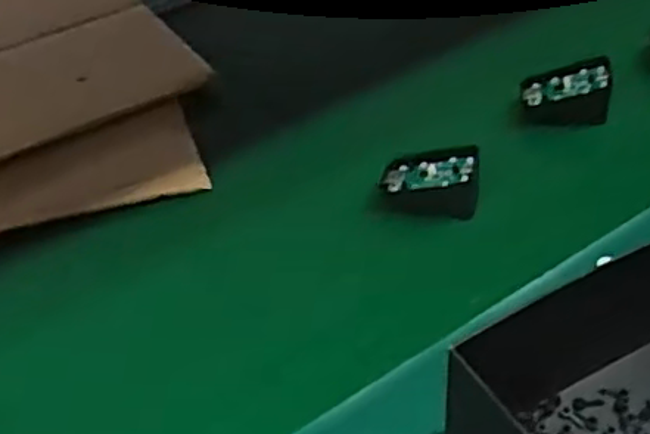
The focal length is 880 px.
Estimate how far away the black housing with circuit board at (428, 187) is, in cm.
62.3
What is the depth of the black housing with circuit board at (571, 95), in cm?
70.2
